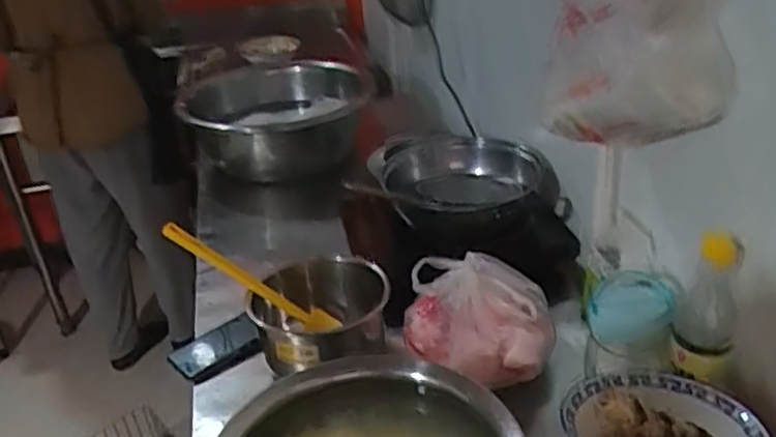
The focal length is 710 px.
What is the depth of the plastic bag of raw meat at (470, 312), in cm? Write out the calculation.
Edges: (403, 326), (554, 326)
Actual size ≈ 19.9 cm
Size in the image = 554 − 403 = 151 px
Distance = focal length × actual size / size in the image = 710 × 19.9 / 151 = 93.6 cm
